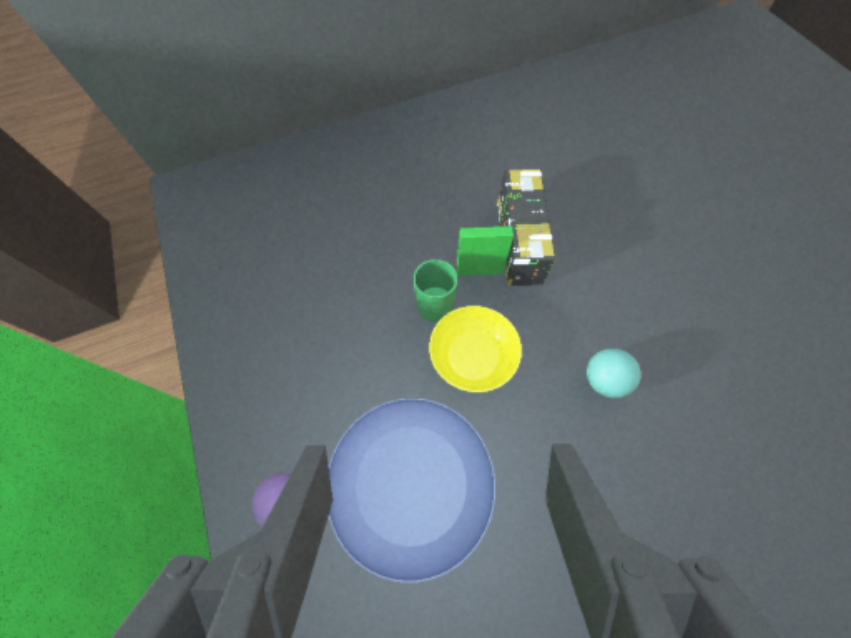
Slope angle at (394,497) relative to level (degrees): 0
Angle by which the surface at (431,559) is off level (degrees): 24
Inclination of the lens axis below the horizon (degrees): 65
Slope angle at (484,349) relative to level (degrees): 1
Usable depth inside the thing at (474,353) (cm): 2.3
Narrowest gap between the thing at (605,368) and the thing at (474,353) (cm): 6.1
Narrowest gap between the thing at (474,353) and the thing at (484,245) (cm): 4.9
